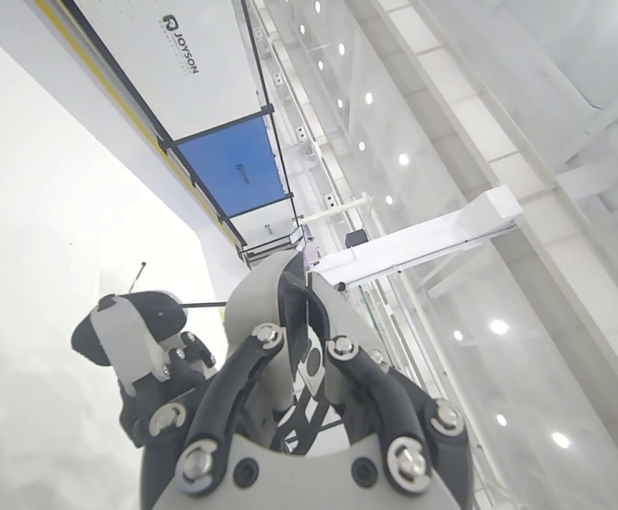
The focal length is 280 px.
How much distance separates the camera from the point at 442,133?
12.031 ft

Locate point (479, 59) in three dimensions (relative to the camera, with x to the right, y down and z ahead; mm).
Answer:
(1811, -2097, 3086)

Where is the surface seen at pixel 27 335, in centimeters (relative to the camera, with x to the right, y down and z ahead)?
(-23.9, 6.8, 22.6)

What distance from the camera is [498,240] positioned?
331.2 centimetres

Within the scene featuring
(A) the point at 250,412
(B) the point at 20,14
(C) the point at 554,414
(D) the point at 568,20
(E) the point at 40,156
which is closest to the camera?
(A) the point at 250,412

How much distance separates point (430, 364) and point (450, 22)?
179.85 inches

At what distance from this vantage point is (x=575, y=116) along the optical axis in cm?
247.9

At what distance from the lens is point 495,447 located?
12.877 feet

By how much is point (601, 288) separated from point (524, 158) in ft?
4.45

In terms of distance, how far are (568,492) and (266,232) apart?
4.38m

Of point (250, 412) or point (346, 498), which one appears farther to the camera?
point (250, 412)

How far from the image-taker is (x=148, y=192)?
0.53 m

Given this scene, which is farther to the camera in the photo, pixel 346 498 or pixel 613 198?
pixel 613 198

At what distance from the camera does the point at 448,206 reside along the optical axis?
373.3 cm

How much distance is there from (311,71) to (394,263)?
4.36 metres

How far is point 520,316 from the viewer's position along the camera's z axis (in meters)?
3.20

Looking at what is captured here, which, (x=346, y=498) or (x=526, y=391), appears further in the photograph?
(x=526, y=391)

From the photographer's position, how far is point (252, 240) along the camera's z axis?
10.465ft

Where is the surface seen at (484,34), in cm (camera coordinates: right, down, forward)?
(179.2, -228.1, 297.4)

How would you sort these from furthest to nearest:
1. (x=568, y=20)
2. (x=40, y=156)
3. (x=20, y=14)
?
(x=568, y=20) > (x=20, y=14) > (x=40, y=156)

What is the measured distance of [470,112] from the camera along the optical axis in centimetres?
306.7

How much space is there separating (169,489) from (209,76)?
205.5 centimetres

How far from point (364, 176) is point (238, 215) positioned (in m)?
3.10
